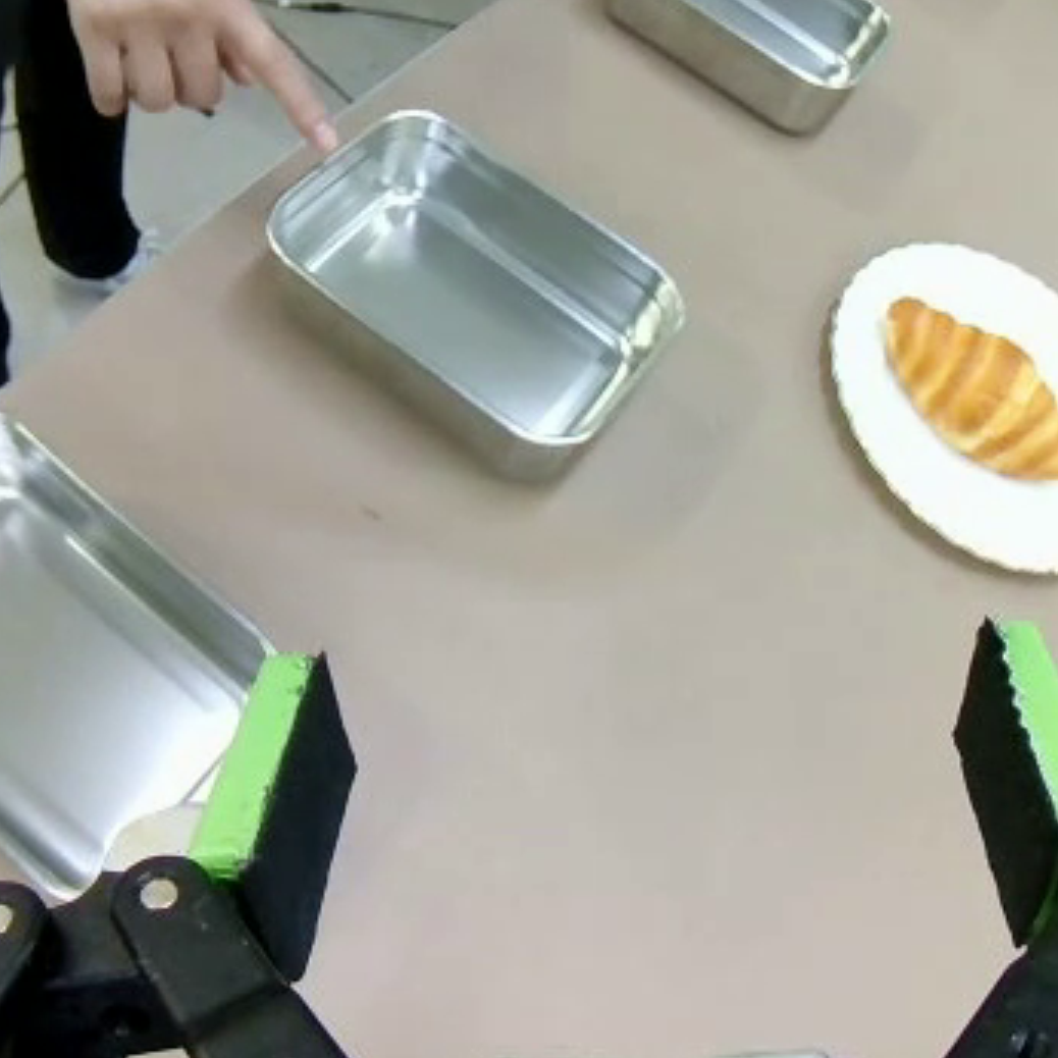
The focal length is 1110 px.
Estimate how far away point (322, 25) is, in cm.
189.8
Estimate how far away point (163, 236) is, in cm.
159.4
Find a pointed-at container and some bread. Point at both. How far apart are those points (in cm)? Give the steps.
Pointed-at container: pixel (475, 282), depth ≈ 57.7 cm
Bread: pixel (983, 386), depth ≈ 59.5 cm
Difference across the image ≈ 28.7 cm
Depth difference = 59.5 - 57.7 = 1.8 cm
Straight-line distance = sqrt(difference across the image^2 + depth difference^2) = sqrt(28.7^2 + 1.8^2) = 28.8 cm
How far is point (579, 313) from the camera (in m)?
0.579
